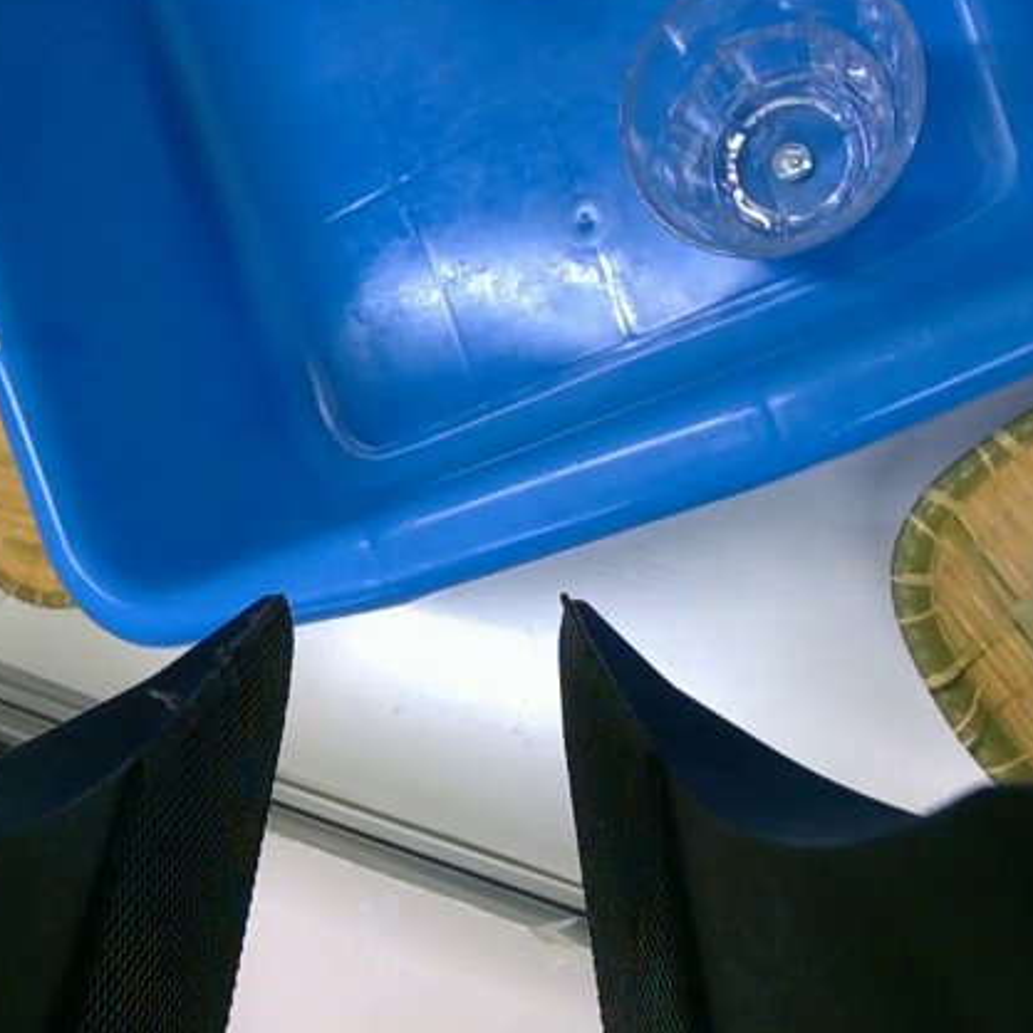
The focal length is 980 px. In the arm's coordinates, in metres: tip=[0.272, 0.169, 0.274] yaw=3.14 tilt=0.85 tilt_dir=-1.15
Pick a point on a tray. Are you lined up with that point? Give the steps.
Tray: pixel (343, 328)
Spot straight below the gripper: (628, 520)
Offset right in the picture ≈ -0.171 m
Offset up in the picture ≈ 0.060 m
Picture right, in the arm's axes = (cos(yaw), sin(yaw)) = (cos(3.14), sin(3.14)) = (-1.000, 0.002)
Picture up, in the arm's axes = (-sin(yaw), cos(yaw)) = (-0.002, -1.000)
Move = offset right · picture right + offset up · picture up = -0.171 · (-1.000, 0.002) + 0.060 · (-0.002, -1.000) = (0.171, -0.060) m
Target = tip + move = (0.272, 0.169) + (0.171, -0.060) = (0.443, 0.109) m
Distance to move = √(0.171² + (-0.060)²) = 0.181 m
Lined up (within 0.02 m)? 0.181 ≥ 0.02, so no
